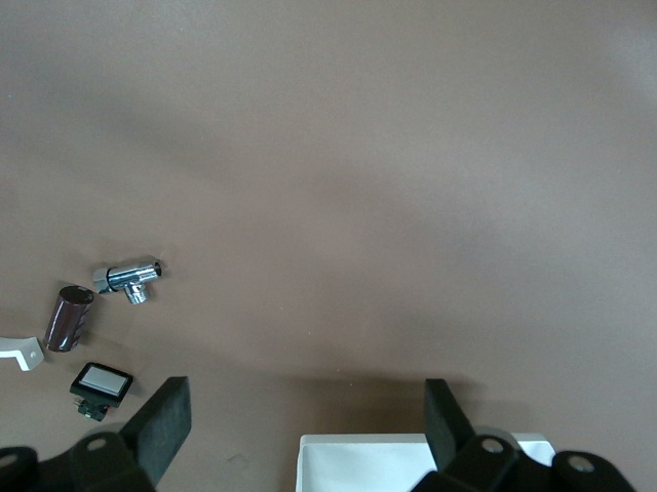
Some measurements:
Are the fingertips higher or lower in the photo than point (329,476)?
higher
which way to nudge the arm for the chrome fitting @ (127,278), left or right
left
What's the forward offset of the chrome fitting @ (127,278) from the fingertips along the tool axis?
0.210 meters
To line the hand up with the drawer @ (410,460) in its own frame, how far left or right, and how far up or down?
right: 0.087 meters / down: 0.165 meters
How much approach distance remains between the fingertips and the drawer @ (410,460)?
0.212 meters
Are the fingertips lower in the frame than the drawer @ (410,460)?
no
